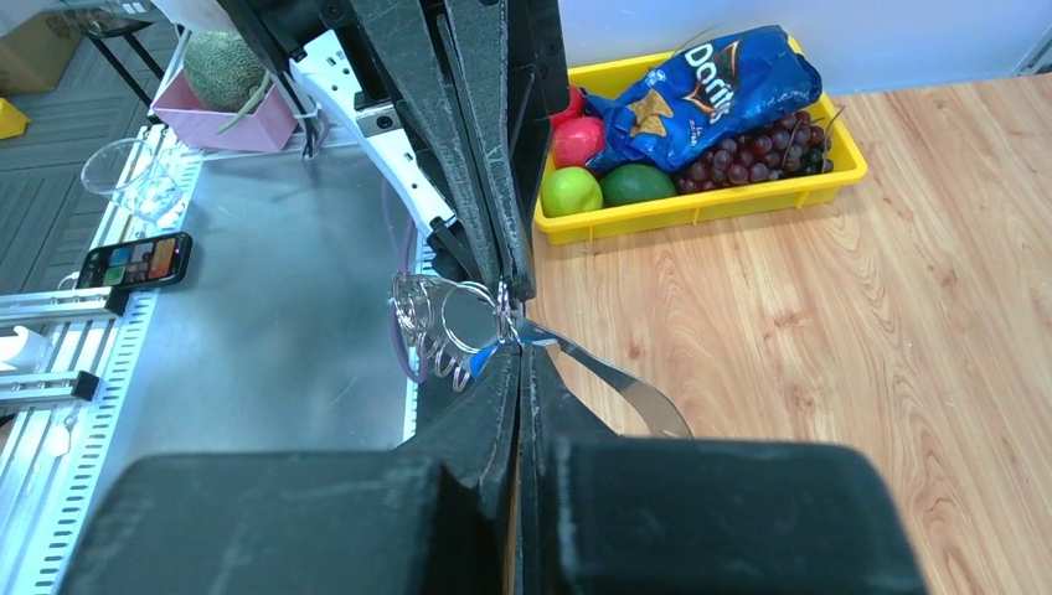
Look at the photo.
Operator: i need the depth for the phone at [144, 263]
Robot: 68.1cm
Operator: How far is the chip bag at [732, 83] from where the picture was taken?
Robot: 60.6cm
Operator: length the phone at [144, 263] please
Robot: 15.0cm
